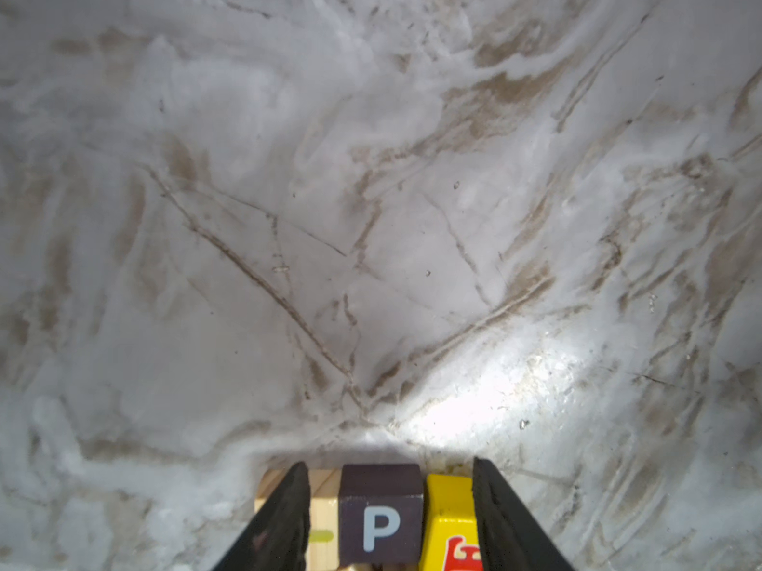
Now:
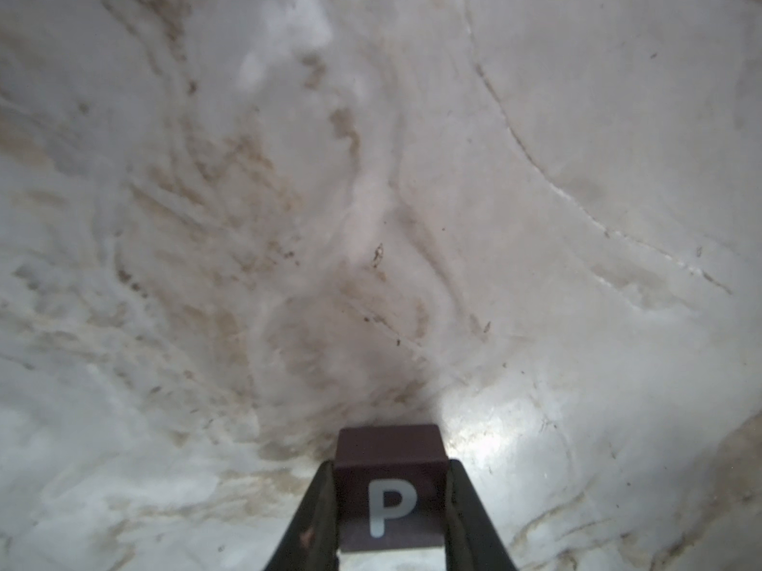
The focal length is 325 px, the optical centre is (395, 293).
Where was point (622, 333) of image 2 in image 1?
out of view
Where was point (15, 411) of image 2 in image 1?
[268, 70]
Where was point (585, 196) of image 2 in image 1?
out of view
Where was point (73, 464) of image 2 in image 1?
[322, 117]
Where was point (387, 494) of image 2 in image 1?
moved
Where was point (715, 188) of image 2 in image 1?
out of view
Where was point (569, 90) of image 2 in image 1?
out of view
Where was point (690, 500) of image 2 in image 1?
out of view
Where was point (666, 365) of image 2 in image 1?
out of view
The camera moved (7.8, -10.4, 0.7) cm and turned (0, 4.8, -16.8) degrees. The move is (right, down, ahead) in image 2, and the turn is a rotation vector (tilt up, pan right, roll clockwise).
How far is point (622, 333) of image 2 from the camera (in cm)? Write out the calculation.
Match in image 1: out of view, so can't triangulate
Depth ≈ 9.9 cm
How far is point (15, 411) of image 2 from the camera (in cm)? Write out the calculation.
Match in image 1: (268, 70)
Lens distortion: small, but non-square pixels can throw off triangulation
Depth ≈ 8.9 cm
